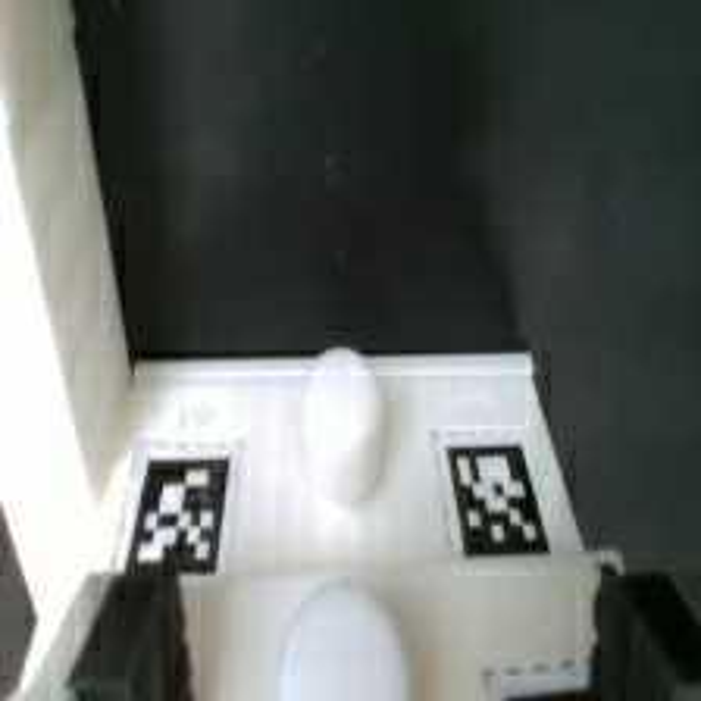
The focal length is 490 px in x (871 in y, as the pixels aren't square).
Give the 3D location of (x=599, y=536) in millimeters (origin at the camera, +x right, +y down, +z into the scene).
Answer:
(87, 39, 178)

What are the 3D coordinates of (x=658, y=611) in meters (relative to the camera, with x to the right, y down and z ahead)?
(0.047, 0.023, 0.077)

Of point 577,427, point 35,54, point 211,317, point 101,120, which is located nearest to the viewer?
point 35,54

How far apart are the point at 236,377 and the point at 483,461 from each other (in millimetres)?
69

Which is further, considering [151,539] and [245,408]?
[245,408]

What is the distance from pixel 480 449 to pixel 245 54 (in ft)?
0.27

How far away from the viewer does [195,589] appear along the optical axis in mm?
94

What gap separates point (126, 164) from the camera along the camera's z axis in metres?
0.12

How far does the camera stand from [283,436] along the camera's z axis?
13.2 cm

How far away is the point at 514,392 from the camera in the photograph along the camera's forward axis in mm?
141

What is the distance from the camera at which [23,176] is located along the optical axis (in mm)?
89

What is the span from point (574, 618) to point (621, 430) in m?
0.08

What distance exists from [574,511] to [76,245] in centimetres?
15.7

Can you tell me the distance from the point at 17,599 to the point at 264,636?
0.12 m

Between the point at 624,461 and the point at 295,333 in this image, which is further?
the point at 624,461

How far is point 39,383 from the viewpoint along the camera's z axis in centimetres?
10.2

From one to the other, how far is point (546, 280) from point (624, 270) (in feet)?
0.07

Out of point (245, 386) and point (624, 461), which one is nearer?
point (245, 386)

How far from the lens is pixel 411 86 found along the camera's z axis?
11.6 centimetres

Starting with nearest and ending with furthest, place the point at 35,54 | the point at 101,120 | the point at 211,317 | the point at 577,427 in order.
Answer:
the point at 35,54
the point at 101,120
the point at 211,317
the point at 577,427

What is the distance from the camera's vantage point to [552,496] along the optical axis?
12.8cm

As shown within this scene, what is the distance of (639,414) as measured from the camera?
0.16m

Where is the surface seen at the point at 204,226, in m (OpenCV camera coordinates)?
(-0.038, -0.017, 0.126)
